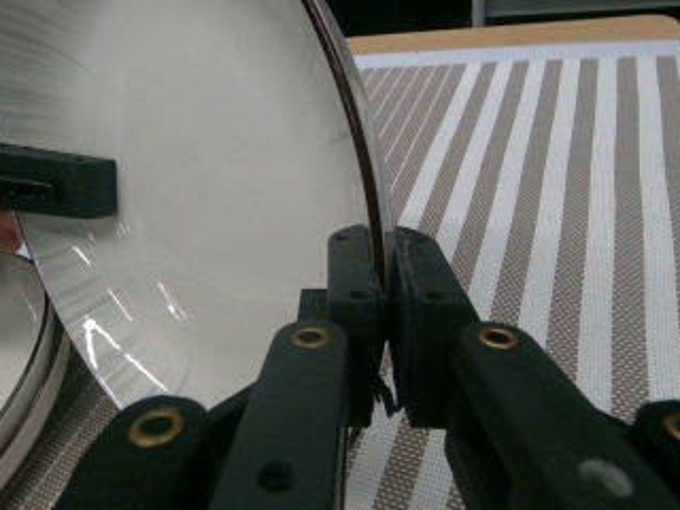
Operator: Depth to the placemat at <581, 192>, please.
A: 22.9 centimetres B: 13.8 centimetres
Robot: A: 22.9 centimetres
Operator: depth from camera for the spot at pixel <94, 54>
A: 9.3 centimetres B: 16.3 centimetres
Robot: B: 16.3 centimetres
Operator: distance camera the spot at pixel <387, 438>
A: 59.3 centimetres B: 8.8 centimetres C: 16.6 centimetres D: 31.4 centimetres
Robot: C: 16.6 centimetres
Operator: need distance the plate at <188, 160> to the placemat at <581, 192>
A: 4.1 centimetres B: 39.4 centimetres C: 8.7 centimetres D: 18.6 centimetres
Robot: D: 18.6 centimetres
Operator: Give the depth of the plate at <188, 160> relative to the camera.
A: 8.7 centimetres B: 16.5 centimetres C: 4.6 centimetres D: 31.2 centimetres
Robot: B: 16.5 centimetres
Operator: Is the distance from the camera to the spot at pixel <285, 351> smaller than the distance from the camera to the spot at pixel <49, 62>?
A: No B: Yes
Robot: B: Yes
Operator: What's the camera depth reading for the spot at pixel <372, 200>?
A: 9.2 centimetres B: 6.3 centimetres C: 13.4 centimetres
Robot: A: 9.2 centimetres
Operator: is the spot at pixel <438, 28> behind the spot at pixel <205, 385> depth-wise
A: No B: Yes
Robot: B: Yes
